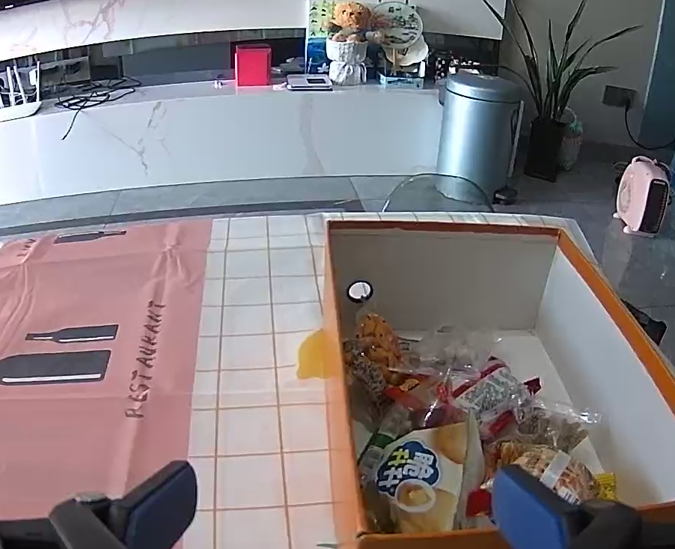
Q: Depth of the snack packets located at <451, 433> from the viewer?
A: 32 centimeters from the camera.
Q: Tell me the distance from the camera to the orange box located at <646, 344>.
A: Roughly 34 centimeters from the viewpoint.
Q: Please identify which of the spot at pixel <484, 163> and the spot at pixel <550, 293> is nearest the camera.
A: The spot at pixel <550, 293>, by the look of it.
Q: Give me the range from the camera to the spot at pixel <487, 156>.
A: Its depth is about 175 centimeters.
